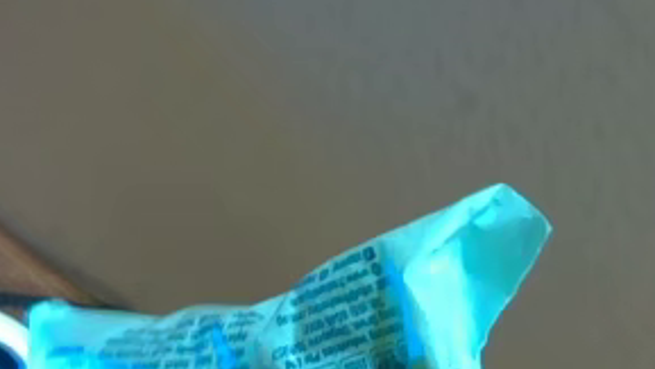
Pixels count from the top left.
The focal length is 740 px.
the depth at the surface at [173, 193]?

Roughly 28.9 centimetres.

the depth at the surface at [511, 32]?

Roughly 22.1 centimetres.

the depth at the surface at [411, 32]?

Roughly 22.8 centimetres.

